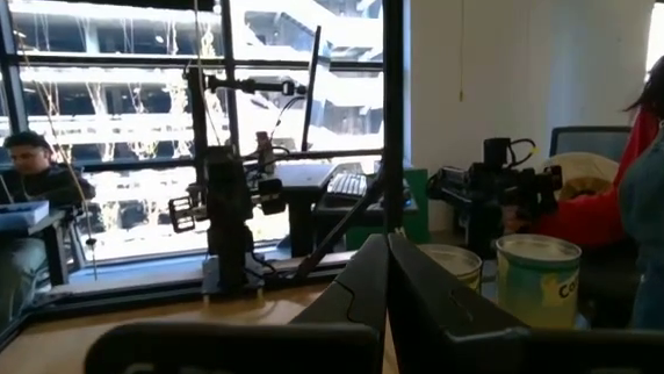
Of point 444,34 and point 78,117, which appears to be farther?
point 444,34

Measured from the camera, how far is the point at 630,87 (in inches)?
127.45

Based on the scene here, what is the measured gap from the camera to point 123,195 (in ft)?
9.933

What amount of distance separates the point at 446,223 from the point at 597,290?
2416 millimetres

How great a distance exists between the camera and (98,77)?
2.907 m

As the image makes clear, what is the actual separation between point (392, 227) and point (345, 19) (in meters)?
2.971

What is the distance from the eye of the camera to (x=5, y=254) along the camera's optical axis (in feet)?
6.244

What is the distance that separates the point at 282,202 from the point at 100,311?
43.3cm

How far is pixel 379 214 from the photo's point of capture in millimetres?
1184

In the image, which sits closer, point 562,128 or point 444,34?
point 562,128

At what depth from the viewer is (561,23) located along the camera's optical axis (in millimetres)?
3142

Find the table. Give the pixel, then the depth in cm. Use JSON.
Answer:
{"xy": [242, 313], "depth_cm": 73.2}

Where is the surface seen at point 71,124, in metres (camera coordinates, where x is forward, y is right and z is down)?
(2.892, -1.959, -0.468)

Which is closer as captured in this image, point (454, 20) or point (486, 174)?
point (486, 174)

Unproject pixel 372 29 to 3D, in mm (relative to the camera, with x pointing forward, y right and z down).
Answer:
(3430, 373, -1450)

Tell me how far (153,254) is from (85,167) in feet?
2.770

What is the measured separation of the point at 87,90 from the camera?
9.507ft

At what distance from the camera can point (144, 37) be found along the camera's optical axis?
9.722ft
